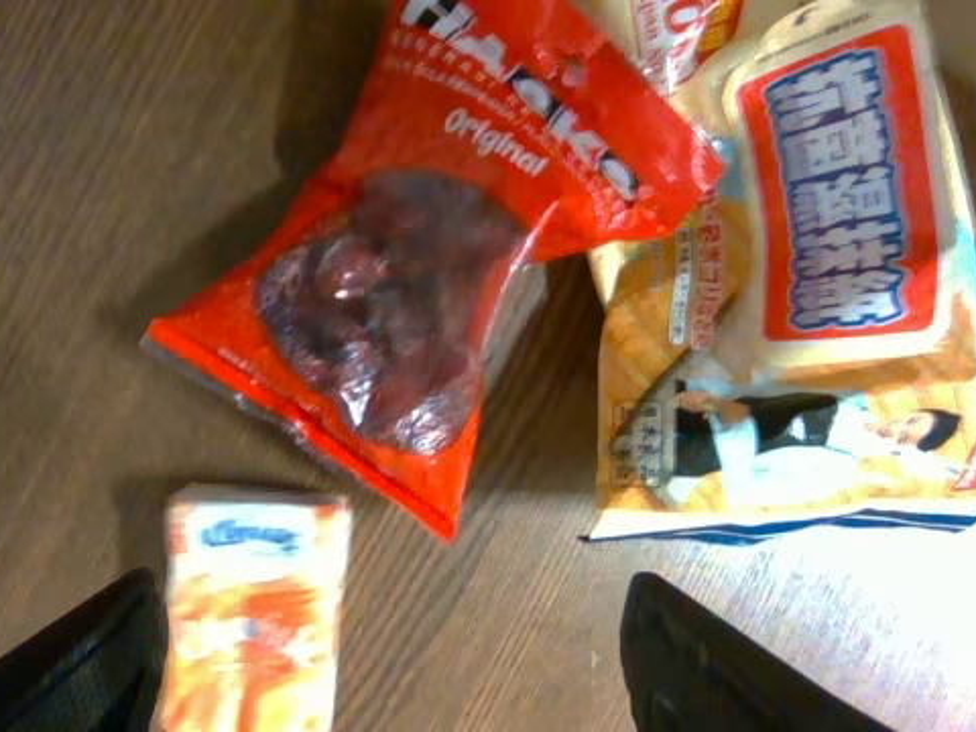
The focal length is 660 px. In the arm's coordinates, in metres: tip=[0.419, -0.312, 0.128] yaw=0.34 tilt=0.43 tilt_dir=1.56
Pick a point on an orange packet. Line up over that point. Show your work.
Orange packet: at (255, 539)
Where the gripper would land: (336, 469)
Gap right in the image ≈ -0.024 m
Gap up in the image ≈ -0.020 m
Image right, in the arm's axes = (cos(yaw), sin(yaw)) = (cos(0.34), sin(0.34)) = (0.943, 0.333)
Image up, in the arm's axes = (-sin(yaw), cos(yaw)) = (-0.333, 0.943)
Move = gap right × image right + gap up × image up = -0.024 × (0.943, 0.333) + (-0.020) × (-0.333, 0.943) = (-0.016, -0.027) m
New position = tip + move = (0.419, -0.312) + (-0.016, -0.027) = (0.403, -0.339) m
Distance to move = √((-0.016)² + (-0.027)²) = 0.031 m
Lined up already (within 0.02 m)? 0.031 ≥ 0.02, so no
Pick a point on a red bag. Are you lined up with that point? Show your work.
Red bag: at (521, 155)
Where the gripper would land: (336, 469)
Gap right in the image ≈ 0.052 m
Gap up in the image ≈ 0.093 m
Image right, in the arm's axes = (cos(yaw), sin(yaw)) = (cos(0.34), sin(0.34)) = (0.943, 0.333)
Image up, in the arm's axes = (-sin(yaw), cos(yaw)) = (-0.333, 0.943)
Move = gap right × image right + gap up × image up = 0.052 × (0.943, 0.333) + 0.093 × (-0.333, 0.943) = (0.018, 0.105) m
New position = tip + move = (0.419, -0.312) + (0.018, 0.105) = (0.437, -0.207) m
Distance to move = √(0.018² + 0.105²) = 0.107 m
Lined up (within 0.02 m)? 0.107 ≥ 0.02, so no
